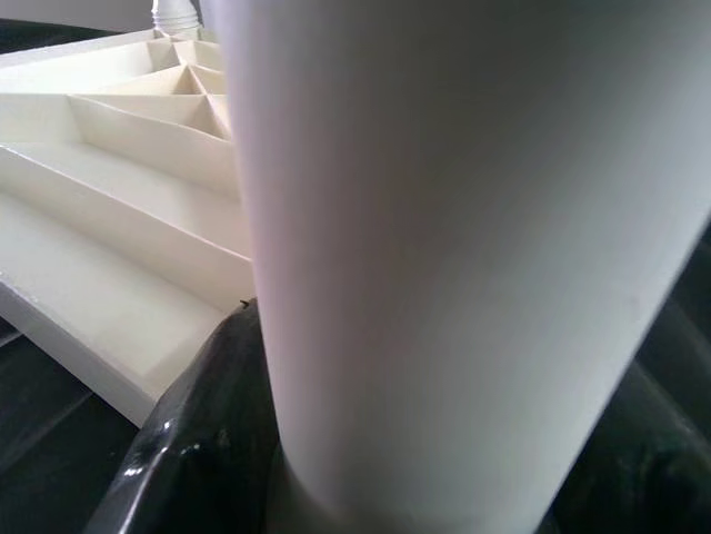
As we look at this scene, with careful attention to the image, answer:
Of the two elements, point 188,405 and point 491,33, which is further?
point 188,405

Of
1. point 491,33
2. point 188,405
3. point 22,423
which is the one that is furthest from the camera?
point 22,423

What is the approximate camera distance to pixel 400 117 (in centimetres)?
4.2

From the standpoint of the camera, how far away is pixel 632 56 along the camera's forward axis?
0.039 meters

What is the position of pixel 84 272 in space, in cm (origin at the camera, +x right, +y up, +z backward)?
(-9.6, -0.6, -16.4)

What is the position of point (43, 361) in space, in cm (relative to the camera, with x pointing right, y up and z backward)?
(-9.7, -3.3, -14.2)

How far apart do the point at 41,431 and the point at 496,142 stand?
0.141 m

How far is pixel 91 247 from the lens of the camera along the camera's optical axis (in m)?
0.179

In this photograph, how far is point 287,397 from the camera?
0.187 ft

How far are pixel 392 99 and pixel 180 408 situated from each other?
47 millimetres

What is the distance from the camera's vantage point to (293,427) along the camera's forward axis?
57 millimetres

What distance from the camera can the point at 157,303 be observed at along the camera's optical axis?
5.98 inches

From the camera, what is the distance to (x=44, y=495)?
0.111 m

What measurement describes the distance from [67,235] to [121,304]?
0.058 meters

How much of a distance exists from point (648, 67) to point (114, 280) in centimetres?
16.6

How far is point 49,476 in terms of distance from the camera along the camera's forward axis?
0.377ft

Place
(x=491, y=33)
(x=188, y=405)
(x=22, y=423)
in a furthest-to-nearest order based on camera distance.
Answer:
(x=22, y=423), (x=188, y=405), (x=491, y=33)

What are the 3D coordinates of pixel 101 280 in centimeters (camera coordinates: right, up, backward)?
(-8.9, -0.9, -16.1)

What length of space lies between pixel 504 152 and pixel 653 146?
0.015 m

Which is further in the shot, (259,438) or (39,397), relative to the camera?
(39,397)

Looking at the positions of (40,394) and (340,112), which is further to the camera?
(40,394)

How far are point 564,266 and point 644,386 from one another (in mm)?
26

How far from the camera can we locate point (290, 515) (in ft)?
0.206
